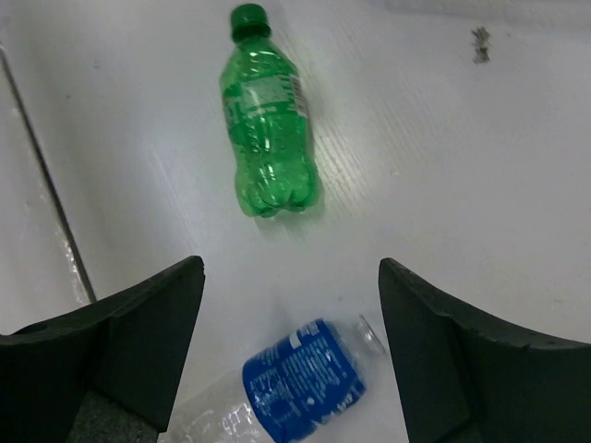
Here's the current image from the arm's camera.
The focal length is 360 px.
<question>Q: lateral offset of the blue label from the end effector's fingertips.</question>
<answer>Right 0.5 cm.</answer>
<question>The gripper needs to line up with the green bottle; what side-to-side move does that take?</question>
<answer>Left 2.1 cm.</answer>
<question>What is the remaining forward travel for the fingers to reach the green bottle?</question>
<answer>Approximately 13.4 cm.</answer>
